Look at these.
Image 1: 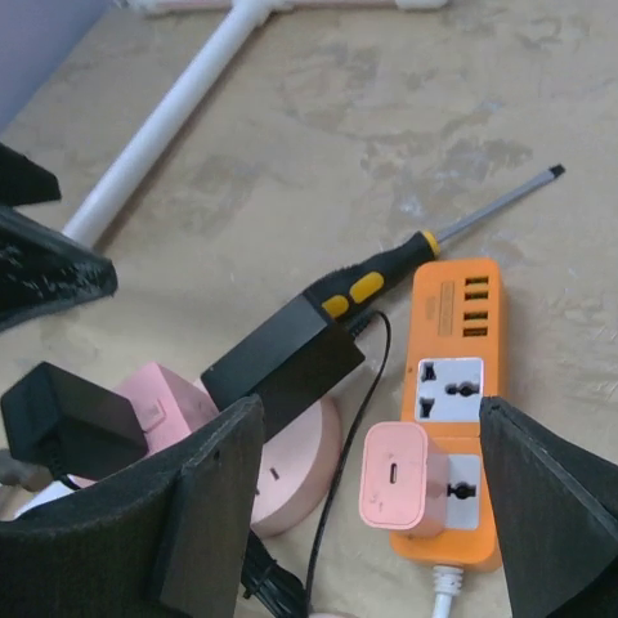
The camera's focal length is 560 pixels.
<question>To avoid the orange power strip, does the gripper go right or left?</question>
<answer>Left.</answer>
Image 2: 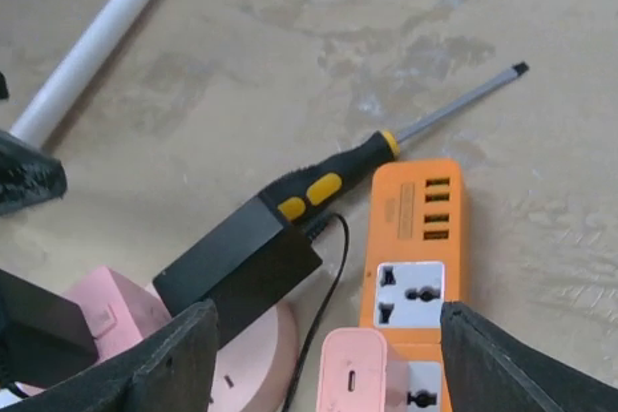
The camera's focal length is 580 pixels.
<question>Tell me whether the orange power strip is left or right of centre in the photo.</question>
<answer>Right.</answer>
